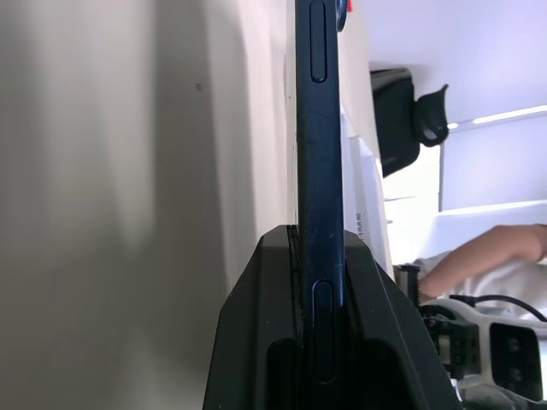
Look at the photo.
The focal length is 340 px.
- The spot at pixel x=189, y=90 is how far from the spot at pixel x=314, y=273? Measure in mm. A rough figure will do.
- 108 mm
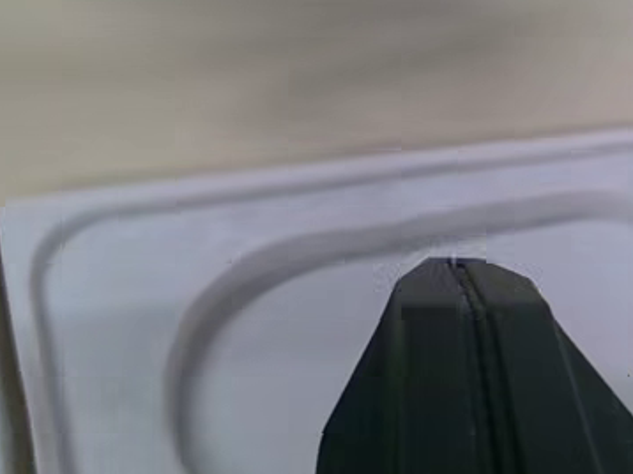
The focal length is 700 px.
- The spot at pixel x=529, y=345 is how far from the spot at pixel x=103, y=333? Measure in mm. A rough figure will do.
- 76 mm
